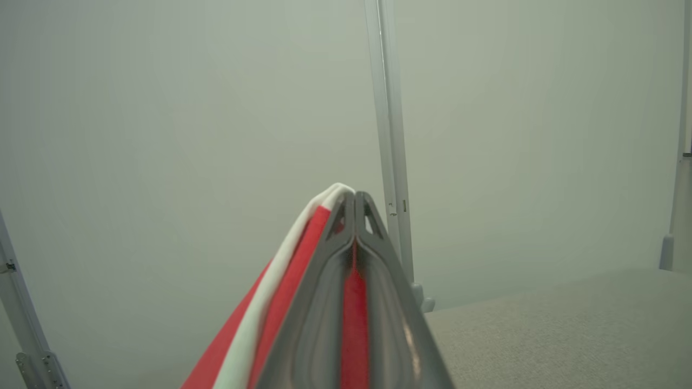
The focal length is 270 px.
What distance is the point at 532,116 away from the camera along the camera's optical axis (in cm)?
73.7

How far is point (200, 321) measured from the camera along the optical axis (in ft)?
2.284

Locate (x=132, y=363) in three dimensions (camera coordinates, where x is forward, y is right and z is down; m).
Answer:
(0.689, -0.587, 0.488)

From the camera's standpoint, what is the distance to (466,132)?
0.722 metres

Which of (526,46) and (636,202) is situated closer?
(526,46)

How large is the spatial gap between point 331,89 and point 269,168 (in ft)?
0.815

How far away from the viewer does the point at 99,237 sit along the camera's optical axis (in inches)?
24.77

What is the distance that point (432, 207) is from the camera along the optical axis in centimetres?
74.7

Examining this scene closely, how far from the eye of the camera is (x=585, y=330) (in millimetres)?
372

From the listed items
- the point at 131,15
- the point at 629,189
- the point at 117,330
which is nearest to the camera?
the point at 131,15

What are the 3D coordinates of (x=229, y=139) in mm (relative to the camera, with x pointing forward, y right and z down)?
(636, -282, -112)

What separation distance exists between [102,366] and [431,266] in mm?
958

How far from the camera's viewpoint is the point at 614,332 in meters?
0.359

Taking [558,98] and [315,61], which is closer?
[315,61]

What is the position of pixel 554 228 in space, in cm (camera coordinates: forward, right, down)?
(80.2, 64.2, 13.2)

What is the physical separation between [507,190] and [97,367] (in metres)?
1.252

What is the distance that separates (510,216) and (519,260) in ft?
0.498

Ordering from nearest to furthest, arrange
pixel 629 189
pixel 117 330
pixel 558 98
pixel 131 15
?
1. pixel 131 15
2. pixel 117 330
3. pixel 558 98
4. pixel 629 189

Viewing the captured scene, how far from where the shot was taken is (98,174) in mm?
607

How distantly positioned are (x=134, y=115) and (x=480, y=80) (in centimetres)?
86.5

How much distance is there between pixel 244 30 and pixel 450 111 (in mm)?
551

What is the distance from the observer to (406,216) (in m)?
0.742
